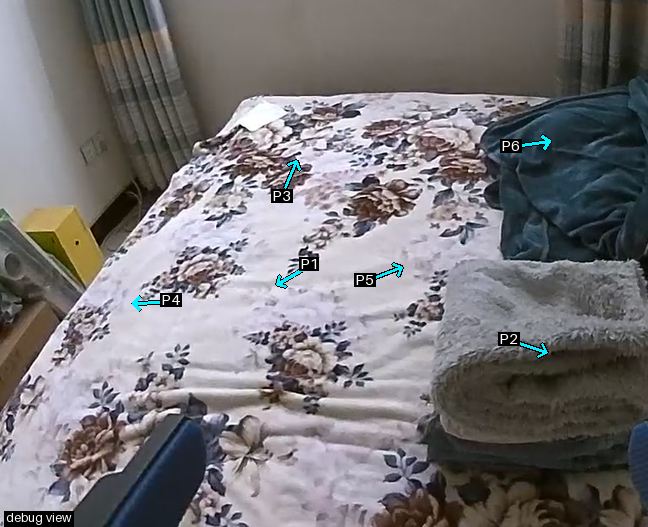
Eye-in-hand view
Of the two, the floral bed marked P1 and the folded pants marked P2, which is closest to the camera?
The folded pants, it seems.
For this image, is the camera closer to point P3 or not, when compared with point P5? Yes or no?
No.
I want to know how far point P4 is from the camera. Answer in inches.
That's 45.2 in.
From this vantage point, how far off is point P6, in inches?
Looks like 43.3 in.
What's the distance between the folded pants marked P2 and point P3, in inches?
Around 42.7 in.
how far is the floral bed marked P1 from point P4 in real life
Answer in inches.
Just about 14.1 in.
